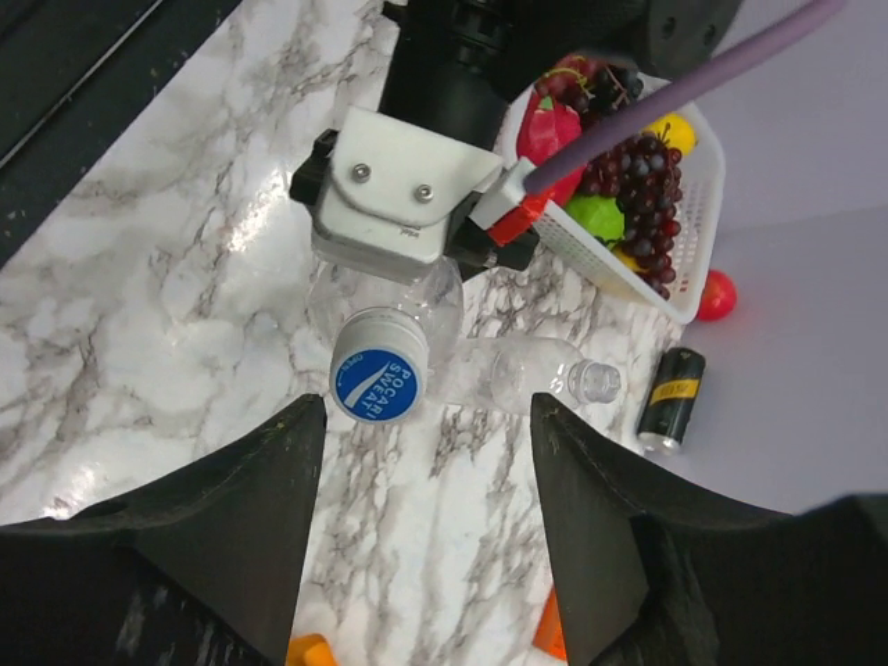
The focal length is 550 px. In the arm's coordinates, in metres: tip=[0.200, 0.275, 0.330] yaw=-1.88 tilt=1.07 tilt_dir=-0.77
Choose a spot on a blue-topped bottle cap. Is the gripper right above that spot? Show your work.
Blue-topped bottle cap: at (378, 380)
Going straight down, the gripper lands at: (358, 399)
Gap right in the picture ~ 0.003 m
Gap up in the picture ~ 0.006 m
Picture right, in the arm's axes = (cos(yaw), sin(yaw)) = (cos(-1.88), sin(-1.88)) = (-0.304, -0.953)
Picture up, in the arm's axes = (-sin(yaw), cos(yaw)) = (0.953, -0.304)
Move = gap right * picture right + gap up * picture up = 0.003 * (-0.304, -0.953) + 0.006 * (0.953, -0.304) = (0.005, -0.005) m
New position = tip + move = (0.200, 0.275) + (0.005, -0.005) = (0.205, 0.270) m
Length of the move = sqrt(0.005**2 + (-0.005)**2) = 0.007 m
Lined up (within 0.02 m)? 0.007 < 0.02, so yes
